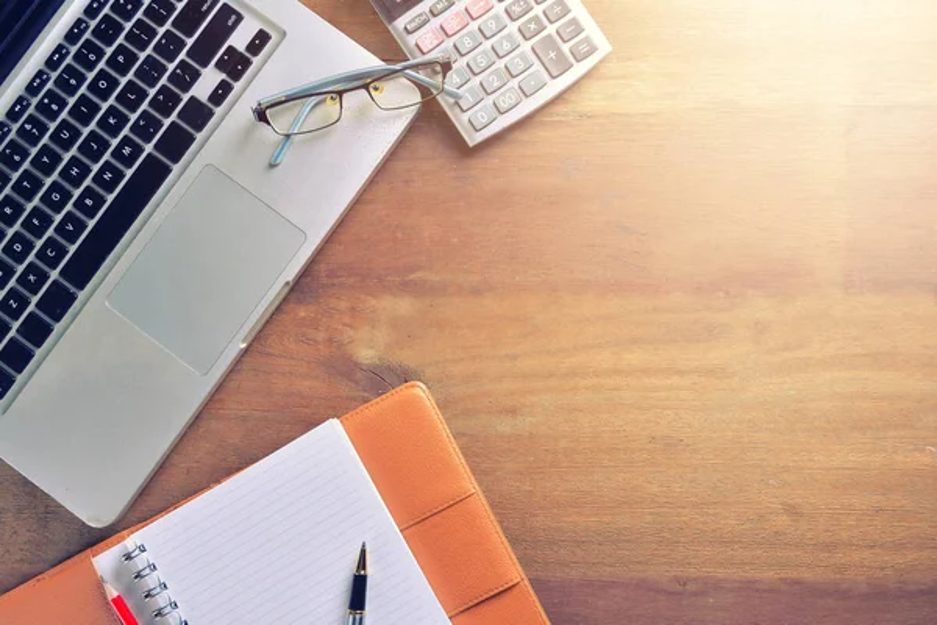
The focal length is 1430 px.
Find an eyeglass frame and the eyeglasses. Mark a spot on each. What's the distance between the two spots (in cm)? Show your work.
Eyeglass frame: at (345, 88), depth: about 93.3 cm
Eyeglasses: at (338, 86), depth: about 93.2 cm
Difference across the image: about 0.5 cm
Depth difference = 93.3 - 93.2 = 0.1 cm
Straight-line distance = sqrt(difference across the image^2 + depth difference^2) = sqrt(0.5^2 + 0.1^2) = 0.5 cm
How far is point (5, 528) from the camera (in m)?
0.948
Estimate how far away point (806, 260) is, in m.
0.951
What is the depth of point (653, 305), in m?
0.950
